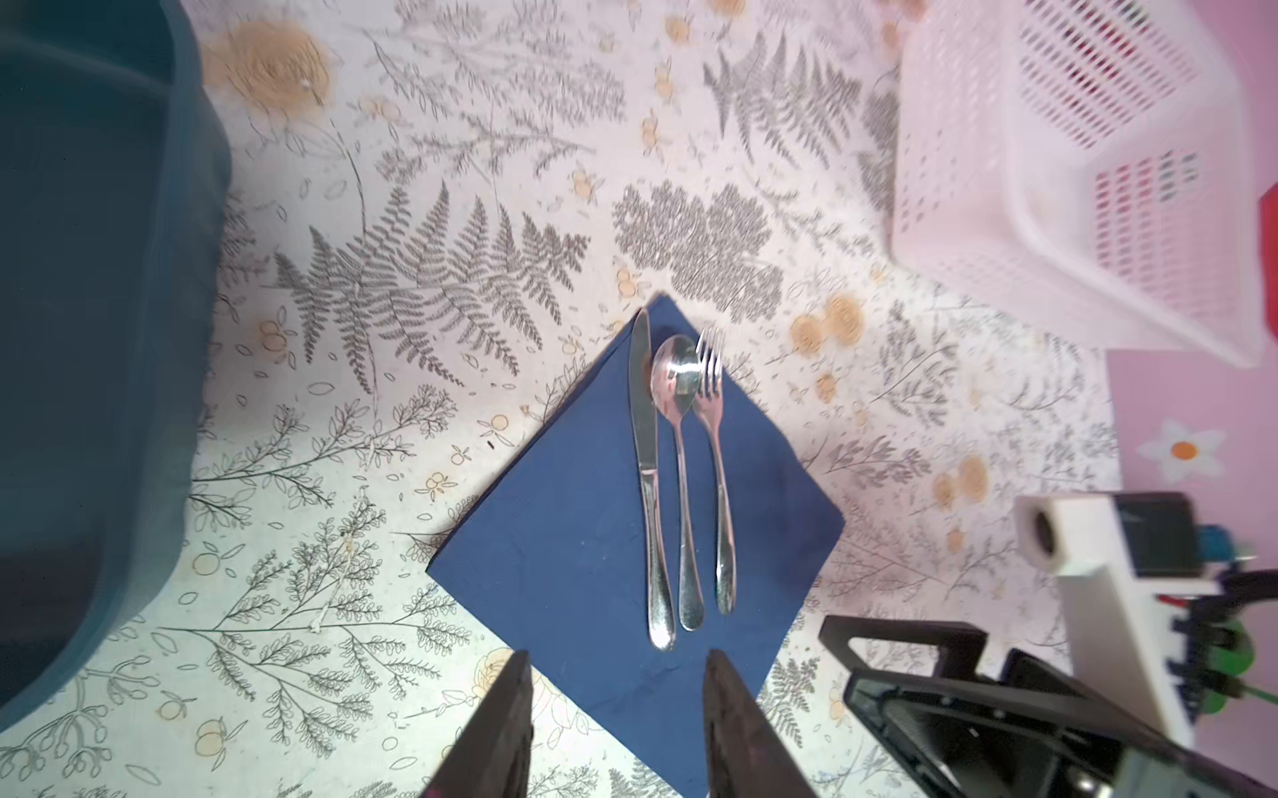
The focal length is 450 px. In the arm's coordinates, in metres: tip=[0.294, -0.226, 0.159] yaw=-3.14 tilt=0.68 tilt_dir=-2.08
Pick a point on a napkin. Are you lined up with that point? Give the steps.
Napkin: pixel (539, 563)
Spot straight below the gripper: (512, 557)
Offset right in the image ≈ 0.015 m
Offset up in the image ≈ -0.004 m
Image right, in the arm's axes = (cos(yaw), sin(yaw)) = (cos(-3.14), sin(-3.14)) = (-1.000, -0.002)
Image up, in the arm's axes = (-sin(yaw), cos(yaw)) = (0.002, -1.000)
Move = offset right × image right + offset up × image up = 0.015 × (-1.000, -0.002) + (-0.004) × (0.002, -1.000) = (-0.015, 0.004) m
New position = tip + move = (0.294, -0.226) + (-0.015, 0.004) = (0.279, -0.222) m
Length of the move = √((-0.015)² + 0.004²) = 0.016 m
Lined up (within 0.02 m)? 0.016 < 0.02, so yes
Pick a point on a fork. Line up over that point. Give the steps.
Fork: pixel (707, 403)
Spot straight below the gripper: (512, 557)
Offset right in the image ≈ 0.120 m
Offset up in the image ≈ 0.081 m
Image right, in the arm's axes = (cos(yaw), sin(yaw)) = (cos(-3.14), sin(-3.14)) = (-1.000, -0.002)
Image up, in the arm's axes = (-sin(yaw), cos(yaw)) = (0.002, -1.000)
Move = offset right × image right + offset up × image up = 0.120 × (-1.000, -0.002) + 0.081 × (0.002, -1.000) = (-0.120, -0.081) m
New position = tip + move = (0.294, -0.226) + (-0.120, -0.081) = (0.174, -0.307) m
Length of the move = √((-0.120)² + (-0.081)²) = 0.145 m
Lined up before moving (within 0.02 m)? 0.145 ≥ 0.02, so no
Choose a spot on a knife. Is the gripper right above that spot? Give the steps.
Knife: pixel (641, 342)
Spot straight below the gripper: (512, 557)
Offset right in the image ≈ 0.073 m
Offset up in the image ≈ 0.113 m
Image right, in the arm's axes = (cos(yaw), sin(yaw)) = (cos(-3.14), sin(-3.14)) = (-1.000, -0.002)
Image up, in the arm's axes = (-sin(yaw), cos(yaw)) = (0.002, -1.000)
Move = offset right × image right + offset up × image up = 0.073 × (-1.000, -0.002) + 0.113 × (0.002, -1.000) = (-0.073, -0.113) m
New position = tip + move = (0.294, -0.226) + (-0.073, -0.113) = (0.221, -0.339) m
Length of the move = √((-0.073)² + (-0.113)²) = 0.135 m
Lined up (within 0.02 m)? 0.135 ≥ 0.02, so no
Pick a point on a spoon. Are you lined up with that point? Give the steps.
Spoon: pixel (676, 364)
Spot straight below the gripper: (512, 557)
Offset right in the image ≈ 0.093 m
Offset up in the image ≈ 0.101 m
Image right, in the arm's axes = (cos(yaw), sin(yaw)) = (cos(-3.14), sin(-3.14)) = (-1.000, -0.002)
Image up, in the arm's axes = (-sin(yaw), cos(yaw)) = (0.002, -1.000)
Move = offset right × image right + offset up × image up = 0.093 × (-1.000, -0.002) + 0.101 × (0.002, -1.000) = (-0.093, -0.101) m
New position = tip + move = (0.294, -0.226) + (-0.093, -0.101) = (0.201, -0.327) m
Length of the move = √((-0.093)² + (-0.101)²) = 0.137 m
Lined up (within 0.02 m)? 0.137 ≥ 0.02, so no
